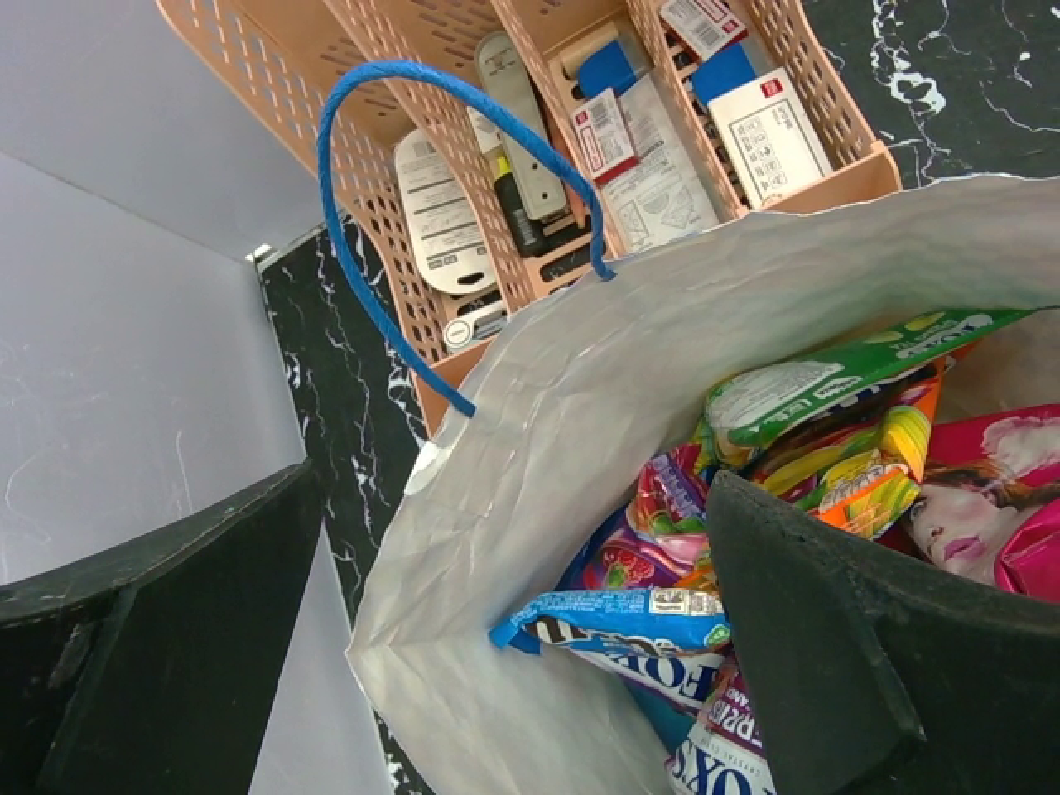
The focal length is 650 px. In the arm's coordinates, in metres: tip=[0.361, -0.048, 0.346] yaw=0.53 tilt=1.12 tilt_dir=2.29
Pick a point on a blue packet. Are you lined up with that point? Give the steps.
Blue packet: pixel (621, 618)
Going straight down, the gripper lands at: (669, 519)
Offset right in the picture ≈ -0.015 m
Offset up in the picture ≈ -0.048 m
Picture right, in the arm's axes = (cos(yaw), sin(yaw)) = (cos(0.53), sin(0.53)) = (0.863, 0.506)
Picture up, in the arm's axes = (-sin(yaw), cos(yaw)) = (-0.506, 0.863)
Move = offset right × picture right + offset up × picture up = -0.015 × (0.863, 0.506) + (-0.048) × (-0.506, 0.863) = (0.011, -0.049) m
New position = tip + move = (0.361, -0.048) + (0.011, -0.049) = (0.372, -0.097) m
Length of the move = √(0.011² + (-0.049)²) = 0.050 m
Lined up (within 0.02 m)? 0.050 ≥ 0.02, so no
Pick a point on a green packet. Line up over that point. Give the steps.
Green packet: pixel (845, 373)
Going straight down, the gripper lands at: (669, 519)
Offset right in the picture ≈ 0.089 m
Offset up in the picture ≈ 0.061 m
Picture right, in the arm's axes = (cos(yaw), sin(yaw)) = (cos(0.53), sin(0.53)) = (0.863, 0.506)
Picture up, in the arm's axes = (-sin(yaw), cos(yaw)) = (-0.506, 0.863)
Move = offset right × picture right + offset up × picture up = 0.089 × (0.863, 0.506) + 0.061 × (-0.506, 0.863) = (0.046, 0.098) m
New position = tip + move = (0.361, -0.048) + (0.046, 0.098) = (0.407, 0.050) m
Length of the move = √(0.046² + 0.098²) = 0.108 m
Lined up before the move (within 0.02 m)? 0.108 ≥ 0.02, so no
